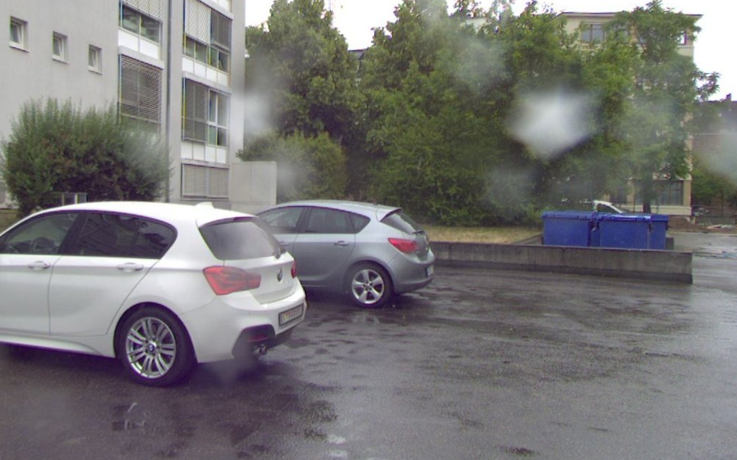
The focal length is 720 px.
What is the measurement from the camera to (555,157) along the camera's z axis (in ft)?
79.9

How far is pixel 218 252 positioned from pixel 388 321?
4698 millimetres

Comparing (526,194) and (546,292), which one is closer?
(546,292)

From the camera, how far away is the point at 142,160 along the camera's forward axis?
13783 millimetres

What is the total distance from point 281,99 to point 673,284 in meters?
27.8

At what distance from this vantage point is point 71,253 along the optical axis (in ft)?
19.4

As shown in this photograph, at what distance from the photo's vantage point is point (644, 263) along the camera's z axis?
1460 cm

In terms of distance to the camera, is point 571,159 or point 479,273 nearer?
point 479,273

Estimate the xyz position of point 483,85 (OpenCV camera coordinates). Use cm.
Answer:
(360, -450, 2401)

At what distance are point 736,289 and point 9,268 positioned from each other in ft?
40.4

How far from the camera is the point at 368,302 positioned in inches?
411

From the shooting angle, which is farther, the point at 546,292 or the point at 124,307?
the point at 546,292

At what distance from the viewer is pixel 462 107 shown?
83.9ft

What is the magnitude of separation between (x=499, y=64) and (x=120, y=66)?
465 inches

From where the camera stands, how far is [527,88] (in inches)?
905

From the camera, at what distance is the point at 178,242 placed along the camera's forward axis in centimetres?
573

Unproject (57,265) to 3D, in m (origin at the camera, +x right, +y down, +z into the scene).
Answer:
(-2.64, 0.30, 5.85)

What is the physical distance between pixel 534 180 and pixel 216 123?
492 inches

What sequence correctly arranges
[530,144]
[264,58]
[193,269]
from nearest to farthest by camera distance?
1. [193,269]
2. [530,144]
3. [264,58]

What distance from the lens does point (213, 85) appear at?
2802 cm

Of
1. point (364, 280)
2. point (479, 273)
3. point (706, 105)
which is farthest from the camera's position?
point (706, 105)

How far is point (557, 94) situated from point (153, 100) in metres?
12.9

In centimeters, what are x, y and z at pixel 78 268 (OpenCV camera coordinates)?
(-245, 32, 582)
